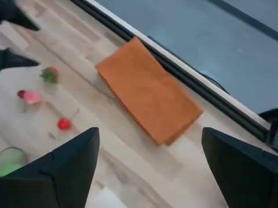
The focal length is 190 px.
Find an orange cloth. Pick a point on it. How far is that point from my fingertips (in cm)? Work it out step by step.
Where the fingertips would meet: pixel (157, 136), depth ~ 10.9 cm
Orange cloth: pixel (147, 91), depth ~ 41.4 cm
Ahead = object depth - fingertip depth = 41.4 - 10.9 = 30.5 cm
Right of the fingertips ~ 0.9 cm
Down from the fingertips ~ -4.5 cm
Distance = sqrt(ahead**2 + right**2 + down**2) = sqrt(30.5**2 + 0.9**2 + (-4.5)**2) = 30.8 cm
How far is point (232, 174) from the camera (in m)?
0.081
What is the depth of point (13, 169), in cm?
34.2
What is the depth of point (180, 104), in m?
0.402
